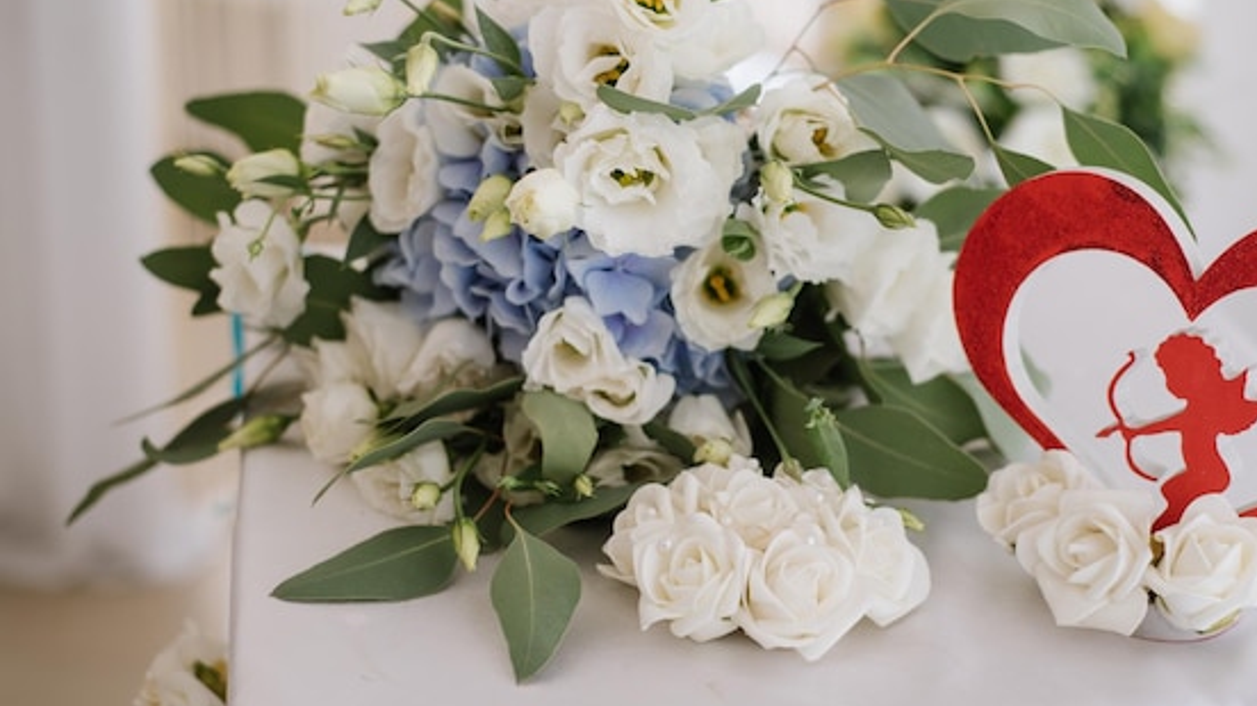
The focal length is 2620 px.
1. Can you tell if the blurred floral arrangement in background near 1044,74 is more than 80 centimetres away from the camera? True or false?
true
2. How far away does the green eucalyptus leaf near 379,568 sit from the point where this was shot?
roughly 102.6 centimetres
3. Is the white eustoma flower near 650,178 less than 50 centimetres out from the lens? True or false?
false
